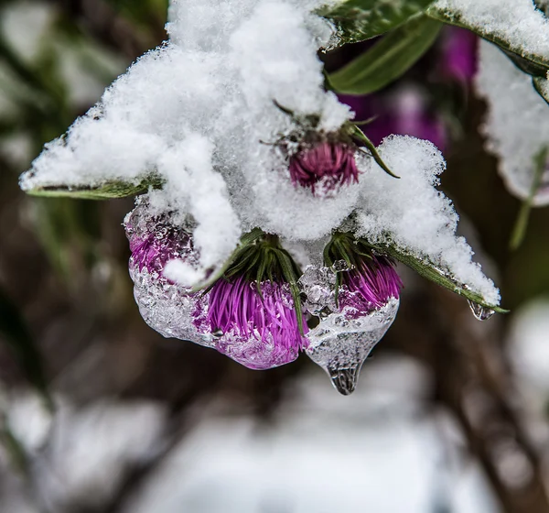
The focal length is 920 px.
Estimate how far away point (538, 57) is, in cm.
19.0
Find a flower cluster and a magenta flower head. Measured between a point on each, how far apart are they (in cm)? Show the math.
Flower cluster: pixel (267, 300), depth ≈ 18.7 cm
Magenta flower head: pixel (349, 308), depth ≈ 18.7 cm
Difference across the image ≈ 1.7 cm
Depth difference = 18.7 - 18.7 = 0.0 cm
Straight-line distance = √(difference across the image² + depth difference²) = √(1.7² + 0.0²) = 1.7 cm
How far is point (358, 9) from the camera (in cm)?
17.6
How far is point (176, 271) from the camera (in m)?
0.165
